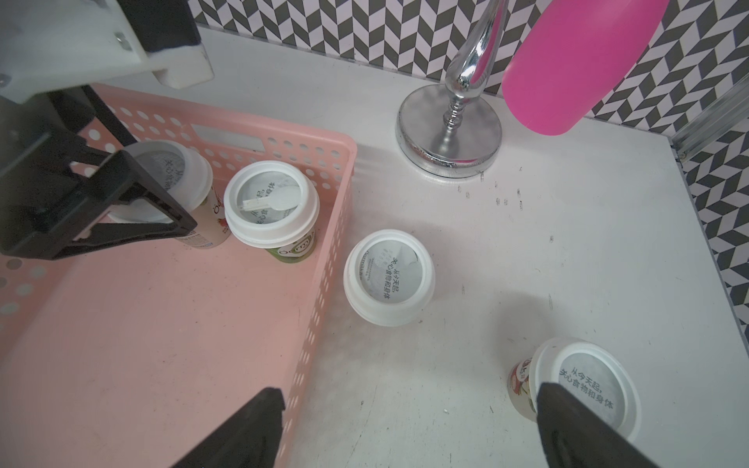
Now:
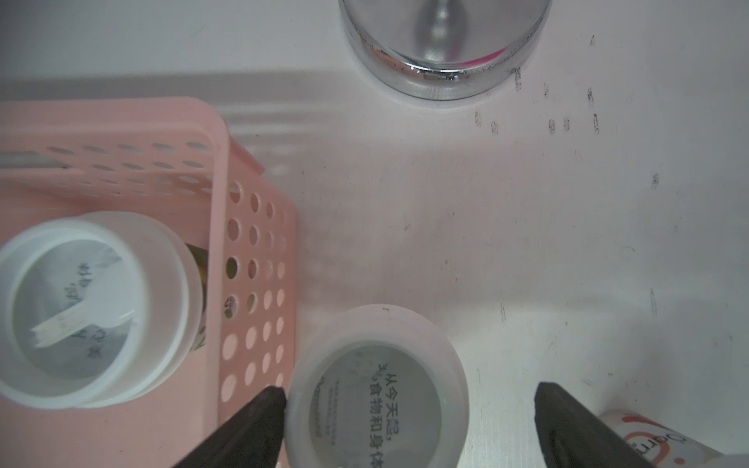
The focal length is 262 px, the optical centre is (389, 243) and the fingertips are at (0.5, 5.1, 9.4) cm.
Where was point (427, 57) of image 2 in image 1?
[437, 155]
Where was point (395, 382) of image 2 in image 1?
[398, 273]
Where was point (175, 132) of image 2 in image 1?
[331, 143]
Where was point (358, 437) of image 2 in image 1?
[379, 285]
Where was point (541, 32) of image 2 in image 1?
[495, 158]
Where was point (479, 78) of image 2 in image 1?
[462, 170]
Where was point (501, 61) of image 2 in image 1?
[473, 164]
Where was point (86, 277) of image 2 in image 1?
[271, 188]
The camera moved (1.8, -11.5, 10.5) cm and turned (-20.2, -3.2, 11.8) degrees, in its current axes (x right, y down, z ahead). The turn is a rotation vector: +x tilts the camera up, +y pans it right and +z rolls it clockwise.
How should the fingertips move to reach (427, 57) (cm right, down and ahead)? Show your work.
In image 1: (437, 155)
Lens distortion: small
With the camera's turn undone = (437, 155) rotated by (20.2, 3.2, -11.8) degrees = (430, 19)
Shift in y = 19 - 57 = -38 px
Pixels from centre = 19 - 243 = -224 px
Depth = (focal length × move down - pixels from centre × move ahead) / shift = (262 × (-11.5) - (-224) × 10.5) / (-38) = (-3013 - (-2352)) / (-38) = -661 / (-38) = 17.4 cm
Right of the camera ≈ 2.5 cm
Down from the camera ≈ -11.6 cm
Offset = (right, down, depth) - fingertips = (2.5, -11.6, 17.4) - (0.5, 5.1, 9.4) = (2.0, -16.7, 8.0) cm
Is that point where the fingertips would close? no
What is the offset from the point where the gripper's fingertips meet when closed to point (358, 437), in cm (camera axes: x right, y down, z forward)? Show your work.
In image 1: (379, 285)
Lens distortion: small
With the camera's turn undone = (379, 285) rotated by (20.2, 3.2, -11.8) degrees = (393, 192)
Shift in y = 192 - 437 = -245 px
Pixels from centre = 192 - 243 = -51 px
Depth = (focal length × move down - pixels from centre × move ahead) / shift = (262 × (-11.5) - (-51) × 10.5) / (-245) = (-3013 - (-535.5)) / (-245) = -2477.5 / (-245) = 10.1 cm
Right of the camera ≈ -1.2 cm
Down from the camera ≈ 7.0 cm
Offset = (right, down, depth) - fingertips = (-1.2, 7.0, 10.1) - (0.5, 5.1, 9.4) = (-1.7, 1.9, 0.7) cm
Is that point where the fingertips would close? no
